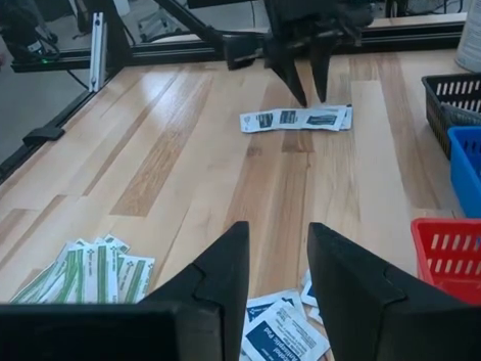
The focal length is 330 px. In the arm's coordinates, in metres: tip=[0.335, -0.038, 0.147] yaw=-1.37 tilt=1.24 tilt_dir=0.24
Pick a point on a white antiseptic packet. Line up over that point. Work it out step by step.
White antiseptic packet: at (282, 339)
Going straight down, the gripper lands: below the image
Error right in the image ~ -0.003 m
Error up in the image ~ 0.035 m
Image right, in the arm's axes = (cos(yaw), sin(yaw)) = (cos(-1.37), sin(-1.37)) = (0.199, -0.980)
Image up, in the arm's axes = (-sin(yaw), cos(yaw)) = (0.980, 0.199)
Move = error right * image right + error up * image up = -0.003 * (0.199, -0.980) + 0.035 * (0.980, 0.199) = (0.034, 0.010) m
New position = tip + move = (0.335, -0.038) + (0.034, 0.010) = (0.369, -0.028) m
Distance to move = sqrt(0.034**2 + 0.010**2) = 0.035 m
Lined up to begin with (within 0.02 m)? 0.035 >= 0.02, so no
